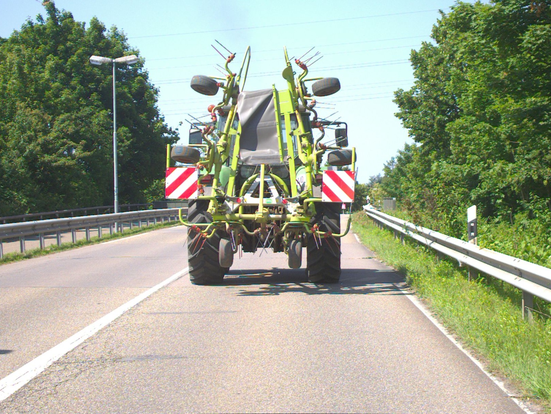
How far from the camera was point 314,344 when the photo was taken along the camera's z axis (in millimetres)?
11224

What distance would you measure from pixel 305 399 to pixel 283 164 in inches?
274

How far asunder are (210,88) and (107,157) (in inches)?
1782

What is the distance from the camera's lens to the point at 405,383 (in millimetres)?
9055

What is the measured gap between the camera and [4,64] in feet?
203

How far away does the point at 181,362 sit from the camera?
396 inches

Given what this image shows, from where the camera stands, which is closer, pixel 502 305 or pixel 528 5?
pixel 502 305

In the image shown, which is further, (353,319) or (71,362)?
(353,319)

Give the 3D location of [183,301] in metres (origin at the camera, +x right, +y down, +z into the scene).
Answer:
(-1.22, 1.24, 15.65)

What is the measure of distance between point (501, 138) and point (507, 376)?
91.8ft

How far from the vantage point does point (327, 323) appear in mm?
12939

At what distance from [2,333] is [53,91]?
4600cm

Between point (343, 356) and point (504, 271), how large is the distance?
12.7 ft

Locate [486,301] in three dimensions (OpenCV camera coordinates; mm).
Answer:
(2526, 1121, 14114)

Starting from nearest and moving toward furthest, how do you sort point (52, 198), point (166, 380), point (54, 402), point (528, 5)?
point (54, 402) → point (166, 380) → point (528, 5) → point (52, 198)

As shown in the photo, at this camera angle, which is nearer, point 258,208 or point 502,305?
point 502,305

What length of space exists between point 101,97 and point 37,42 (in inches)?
184

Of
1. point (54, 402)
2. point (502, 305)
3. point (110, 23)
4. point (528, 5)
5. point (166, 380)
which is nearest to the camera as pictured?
point (54, 402)

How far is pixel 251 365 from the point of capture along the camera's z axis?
985cm

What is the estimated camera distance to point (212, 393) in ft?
28.6

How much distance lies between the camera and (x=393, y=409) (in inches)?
317

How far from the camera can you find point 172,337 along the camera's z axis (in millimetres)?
11881

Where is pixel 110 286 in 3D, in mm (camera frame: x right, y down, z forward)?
(-2546, 1213, 18274)
